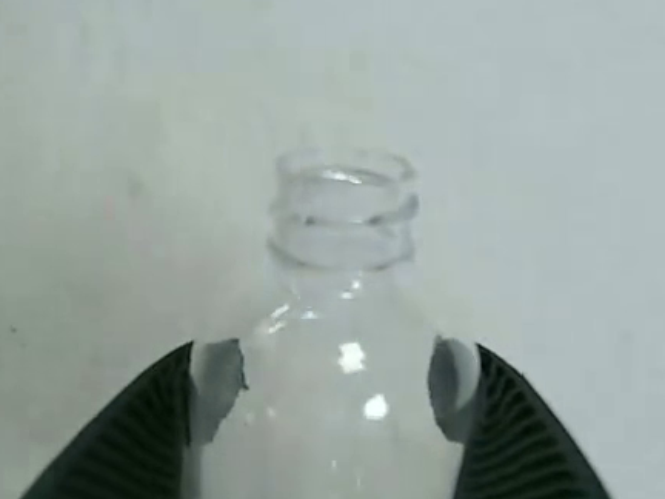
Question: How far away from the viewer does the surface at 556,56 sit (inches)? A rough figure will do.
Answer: About 8 inches.

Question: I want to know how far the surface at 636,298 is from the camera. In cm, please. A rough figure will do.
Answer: It's about 19 centimeters away.

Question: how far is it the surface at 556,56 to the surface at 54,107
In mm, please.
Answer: ~139 millimeters

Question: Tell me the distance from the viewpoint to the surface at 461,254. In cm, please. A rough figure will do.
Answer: Maybe 19 centimeters.

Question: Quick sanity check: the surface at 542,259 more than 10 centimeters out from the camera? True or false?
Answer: true

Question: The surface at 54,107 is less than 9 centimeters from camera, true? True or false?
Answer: false

